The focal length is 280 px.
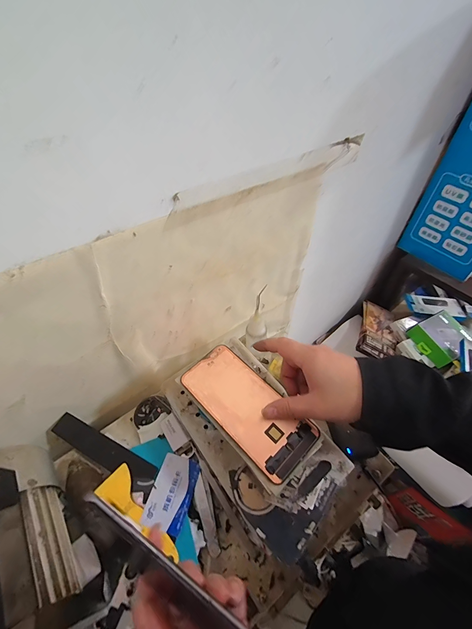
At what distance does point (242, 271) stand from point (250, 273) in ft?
0.075

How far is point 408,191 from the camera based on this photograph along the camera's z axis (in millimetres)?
817

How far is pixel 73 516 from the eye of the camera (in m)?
0.374

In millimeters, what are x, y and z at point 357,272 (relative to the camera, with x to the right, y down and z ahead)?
(458, -159, 1075)

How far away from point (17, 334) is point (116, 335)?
0.123 metres

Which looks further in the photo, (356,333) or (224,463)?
(356,333)

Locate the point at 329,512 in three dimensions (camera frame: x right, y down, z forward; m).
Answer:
(0.122, 0.259, 0.372)

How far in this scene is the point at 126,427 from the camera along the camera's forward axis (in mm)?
450

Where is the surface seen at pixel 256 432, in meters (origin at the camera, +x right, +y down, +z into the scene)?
(0.022, 0.129, 0.310)

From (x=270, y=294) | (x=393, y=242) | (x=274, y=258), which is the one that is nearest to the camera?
(x=274, y=258)

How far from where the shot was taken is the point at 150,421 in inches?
17.63

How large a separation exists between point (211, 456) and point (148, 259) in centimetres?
26.4

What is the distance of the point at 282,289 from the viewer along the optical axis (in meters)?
0.660

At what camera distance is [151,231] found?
35.9cm

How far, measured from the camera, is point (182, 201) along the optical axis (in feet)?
1.197

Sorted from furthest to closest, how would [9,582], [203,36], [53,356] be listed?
[203,36], [53,356], [9,582]

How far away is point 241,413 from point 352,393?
0.402 ft

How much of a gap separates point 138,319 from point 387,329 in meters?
0.882

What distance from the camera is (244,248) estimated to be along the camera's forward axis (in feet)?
1.584

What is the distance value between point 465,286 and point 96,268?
3.182 feet

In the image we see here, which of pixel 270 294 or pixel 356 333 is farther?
pixel 356 333

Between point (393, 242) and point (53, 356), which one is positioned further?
point (393, 242)

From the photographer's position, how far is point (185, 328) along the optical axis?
1.703 ft
